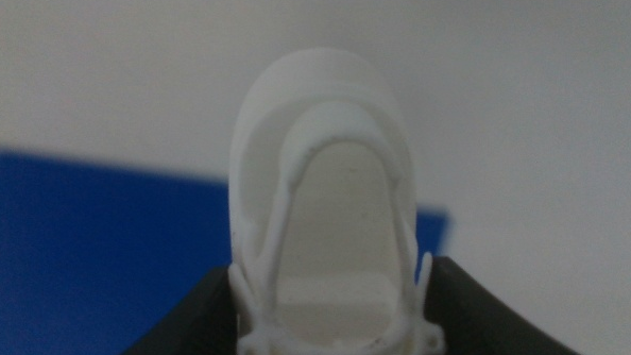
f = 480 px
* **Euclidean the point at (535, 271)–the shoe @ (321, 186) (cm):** 13.7
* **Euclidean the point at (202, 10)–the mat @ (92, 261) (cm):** 11.0
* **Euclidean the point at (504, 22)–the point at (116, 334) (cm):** 21.1
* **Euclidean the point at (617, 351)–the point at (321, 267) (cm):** 19.4
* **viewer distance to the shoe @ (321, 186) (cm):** 14.8
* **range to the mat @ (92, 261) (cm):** 19.7
